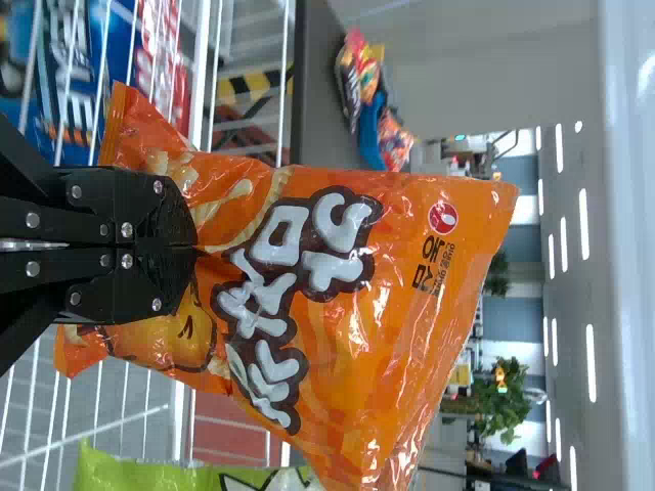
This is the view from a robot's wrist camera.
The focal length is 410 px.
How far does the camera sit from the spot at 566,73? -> 1.526 m
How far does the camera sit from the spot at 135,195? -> 0.138 m
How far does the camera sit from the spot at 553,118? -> 1.839 m
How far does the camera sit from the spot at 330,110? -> 1.187 m
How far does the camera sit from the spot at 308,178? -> 0.189 m
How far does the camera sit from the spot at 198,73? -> 0.399 m
